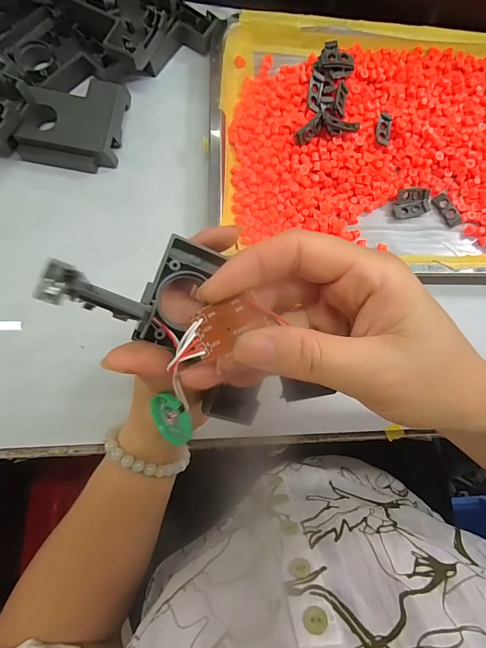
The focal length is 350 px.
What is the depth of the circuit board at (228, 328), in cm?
13.2
